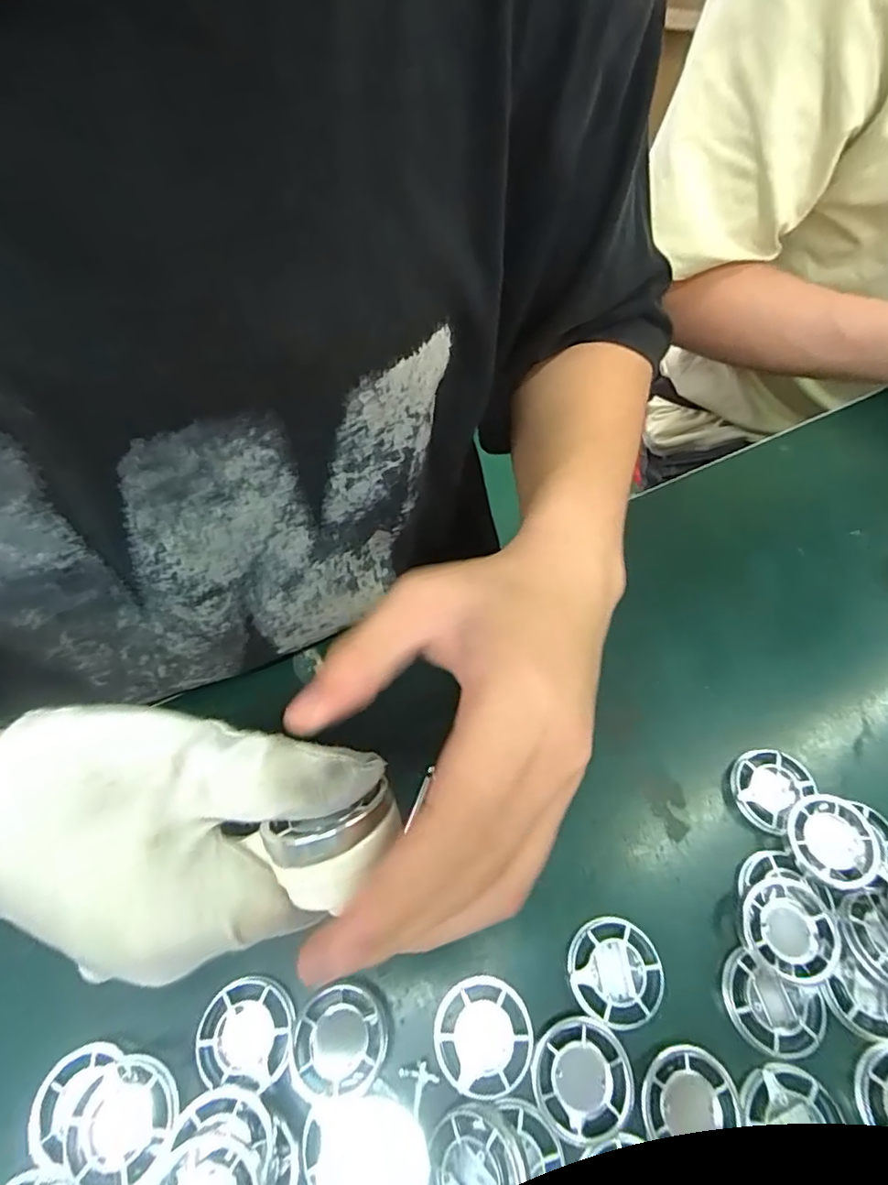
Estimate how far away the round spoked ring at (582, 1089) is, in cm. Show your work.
Edges: (583, 1015), (583, 1147)
True span ~ 5.1 cm
Span in the image = 1147 - 1015 = 132 px
Focal length ~ 570 px
Depth = focal length * true span / span in the image = 570 * 5.1 / 132 = 22.0 cm
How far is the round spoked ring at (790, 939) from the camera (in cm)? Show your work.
Edges: (792, 880), (792, 983)
True span ~ 4.4 cm
Span in the image = 983 - 880 = 103 px
Depth = focal length * true span / span in the image = 570 * 4.4 / 103 = 24.3 cm
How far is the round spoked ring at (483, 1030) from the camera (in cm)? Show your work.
Edges: (483, 974), (483, 1100)
True span ~ 5.0 cm
Span in the image = 1100 - 974 = 126 px
Depth = focal length * true span / span in the image = 570 * 5.0 / 126 = 22.6 cm
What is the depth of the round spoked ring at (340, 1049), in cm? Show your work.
Edges: (342, 982), (341, 1096)
True span ~ 4.5 cm
Span in the image = sqrt((342 - 341)**2 + (1096 - 982)**2) = 114 px
Depth = focal length * true span / span in the image = 570 * 4.5 / 114 = 22.5 cm
